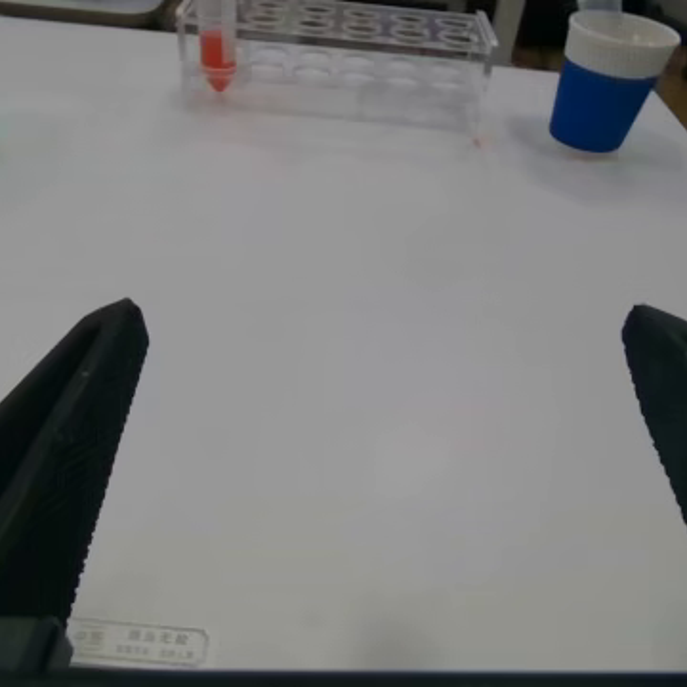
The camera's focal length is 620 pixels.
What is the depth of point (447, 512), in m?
0.259
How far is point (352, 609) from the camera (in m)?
0.227
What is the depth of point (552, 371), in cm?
32.3
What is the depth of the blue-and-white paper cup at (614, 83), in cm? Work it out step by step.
Actual size ~ 6.4 cm
Edges: (562, 73), (650, 90)
Size in pixels = sqrt((650 - 562)**2 + (90 - 73)**2) = 90 px
Distance from the camera = focal length * actual size / size in pixels = 620 * 6.4 / 90 = 44.1 cm
